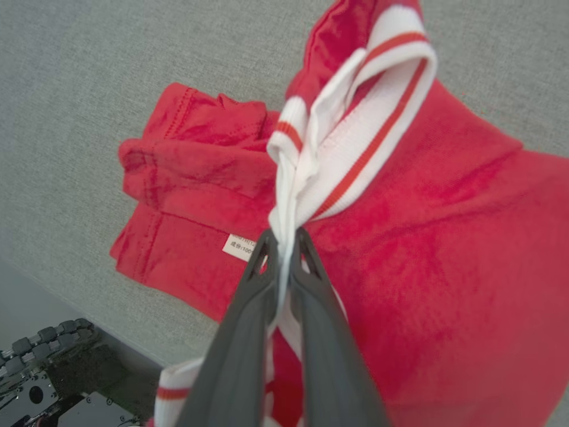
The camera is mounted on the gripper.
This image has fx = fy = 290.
Between point column 131, row 86 and point column 341, row 256, the one closer to the camera is point column 341, row 256.
The distance of point column 341, row 256 from point column 432, row 315 is about 6 centimeters.
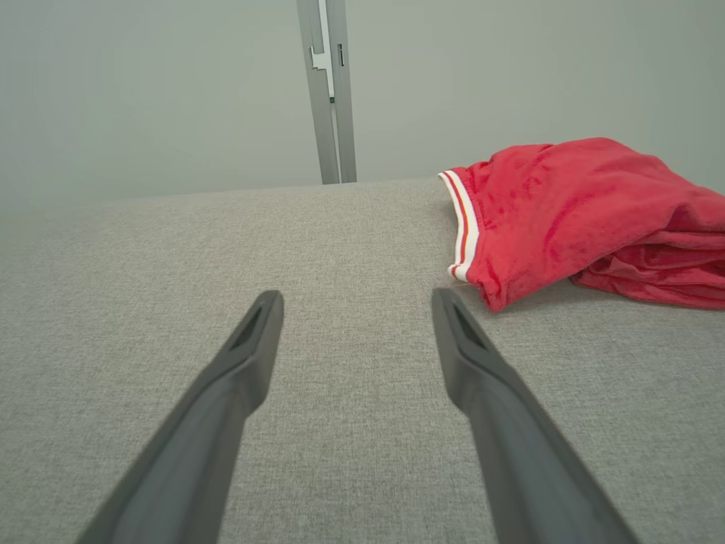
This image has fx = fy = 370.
Between point column 668, row 342 and point column 297, row 203, the one closer to the camera is point column 668, row 342.
The distance of point column 668, row 342 from point column 551, row 340 is about 7 centimeters.
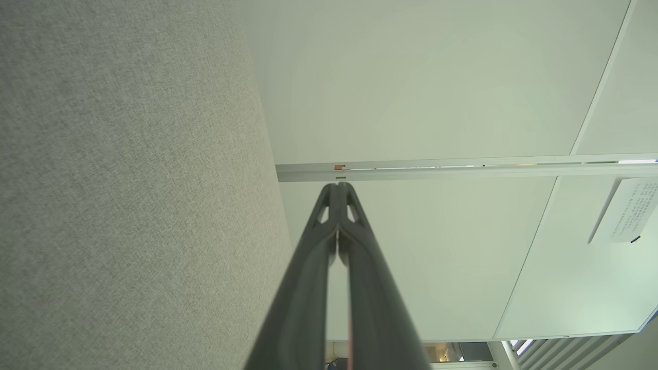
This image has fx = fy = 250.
Between point column 411, row 47 and point column 230, row 96, the one closer to the camera is point column 230, row 96.
The distance of point column 302, row 155 from point column 266, row 238 is about 46 centimeters.
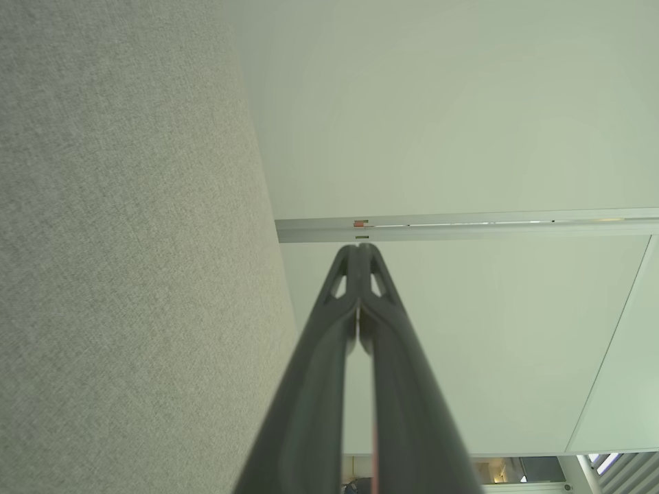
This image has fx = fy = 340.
Between point column 453, row 379 and point column 176, row 245, the one closer to the camera is point column 176, row 245.
The distance of point column 261, row 359 from point column 106, row 280 is about 25 centimeters.
